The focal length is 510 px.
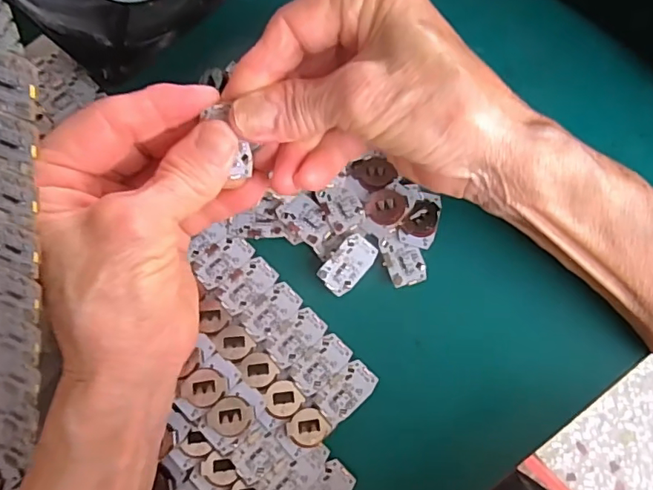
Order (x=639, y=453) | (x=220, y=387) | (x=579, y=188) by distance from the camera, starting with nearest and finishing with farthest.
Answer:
(x=579, y=188) < (x=220, y=387) < (x=639, y=453)

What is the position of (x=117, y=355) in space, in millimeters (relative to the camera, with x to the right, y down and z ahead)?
(-74, 40, 192)

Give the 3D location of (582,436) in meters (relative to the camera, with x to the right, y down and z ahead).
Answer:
(0.481, 0.360, 0.886)

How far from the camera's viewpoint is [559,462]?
2.882 ft

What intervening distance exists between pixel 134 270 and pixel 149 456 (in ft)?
0.269

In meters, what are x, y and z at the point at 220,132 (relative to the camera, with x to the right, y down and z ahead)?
(-0.041, -0.043, 0.211)

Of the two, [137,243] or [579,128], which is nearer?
[137,243]

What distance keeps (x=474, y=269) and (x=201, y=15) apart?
207 millimetres

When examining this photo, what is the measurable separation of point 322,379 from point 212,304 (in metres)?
0.067

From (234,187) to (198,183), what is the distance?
0.020 m

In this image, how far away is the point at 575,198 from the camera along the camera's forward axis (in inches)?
7.52

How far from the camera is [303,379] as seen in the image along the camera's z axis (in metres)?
0.247

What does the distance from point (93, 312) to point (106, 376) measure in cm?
2.4

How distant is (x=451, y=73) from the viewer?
0.597 ft

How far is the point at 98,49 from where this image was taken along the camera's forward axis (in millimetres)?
283

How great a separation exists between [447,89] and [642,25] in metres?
0.137

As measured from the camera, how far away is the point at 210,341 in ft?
0.828

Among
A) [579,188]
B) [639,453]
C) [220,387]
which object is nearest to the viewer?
[579,188]

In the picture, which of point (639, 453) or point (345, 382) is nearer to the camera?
point (345, 382)

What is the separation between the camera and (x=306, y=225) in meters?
0.259

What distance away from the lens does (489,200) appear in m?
0.207

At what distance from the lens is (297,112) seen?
8.21 inches
